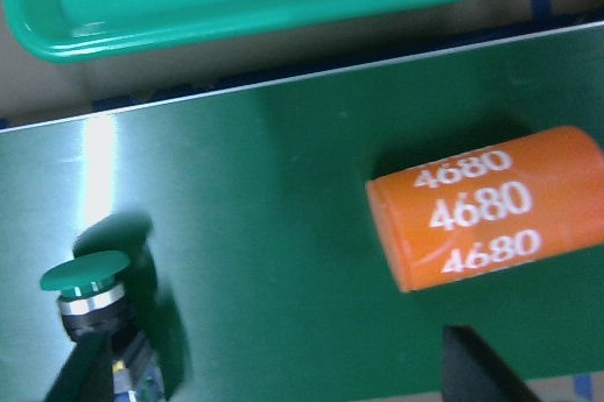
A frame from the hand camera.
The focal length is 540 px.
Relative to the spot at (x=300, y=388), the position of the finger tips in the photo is higher.
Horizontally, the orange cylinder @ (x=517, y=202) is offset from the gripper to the right.
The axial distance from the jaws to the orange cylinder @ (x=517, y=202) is 2.6 cm.
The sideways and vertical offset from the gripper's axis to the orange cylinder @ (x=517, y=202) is 8.4 cm right and 3.7 cm up.
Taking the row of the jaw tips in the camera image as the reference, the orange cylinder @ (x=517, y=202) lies above it.
